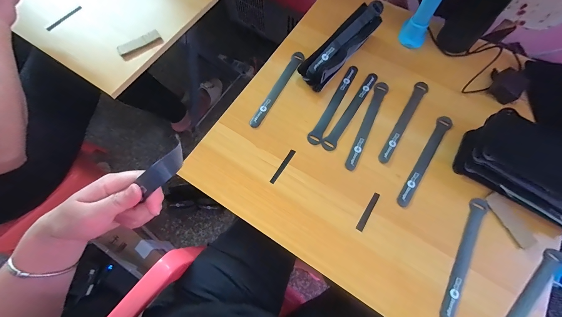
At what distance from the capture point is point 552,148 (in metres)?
0.519

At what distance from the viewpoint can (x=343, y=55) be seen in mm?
480

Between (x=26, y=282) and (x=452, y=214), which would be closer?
(x=26, y=282)

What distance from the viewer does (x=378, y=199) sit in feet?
1.325

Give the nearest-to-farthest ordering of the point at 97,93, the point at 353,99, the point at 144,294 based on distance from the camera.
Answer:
the point at 144,294 < the point at 353,99 < the point at 97,93

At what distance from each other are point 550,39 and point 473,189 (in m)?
0.451

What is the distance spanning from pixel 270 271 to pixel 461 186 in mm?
375

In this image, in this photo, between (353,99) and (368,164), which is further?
(353,99)

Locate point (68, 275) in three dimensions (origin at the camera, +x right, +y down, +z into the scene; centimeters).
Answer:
(-24.5, 13.4, 27.2)

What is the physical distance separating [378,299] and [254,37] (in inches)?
46.80

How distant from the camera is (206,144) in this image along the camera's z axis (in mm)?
432

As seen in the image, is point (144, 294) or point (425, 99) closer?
point (144, 294)

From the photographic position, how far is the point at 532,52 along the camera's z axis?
1.874 ft

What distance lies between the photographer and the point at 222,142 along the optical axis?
438mm

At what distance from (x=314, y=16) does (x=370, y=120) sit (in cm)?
31.5

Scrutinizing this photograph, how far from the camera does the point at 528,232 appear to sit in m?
0.391

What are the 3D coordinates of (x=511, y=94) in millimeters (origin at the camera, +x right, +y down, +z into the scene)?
(455, -127, 468)

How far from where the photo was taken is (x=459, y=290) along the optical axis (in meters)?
0.352

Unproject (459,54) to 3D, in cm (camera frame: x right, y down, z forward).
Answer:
(41.0, -23.8, 54.3)

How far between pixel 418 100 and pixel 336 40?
0.685 feet

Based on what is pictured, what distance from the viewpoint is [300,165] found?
1.427 feet

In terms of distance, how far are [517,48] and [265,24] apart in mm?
953

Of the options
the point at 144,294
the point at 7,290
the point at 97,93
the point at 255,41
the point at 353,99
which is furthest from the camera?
the point at 255,41
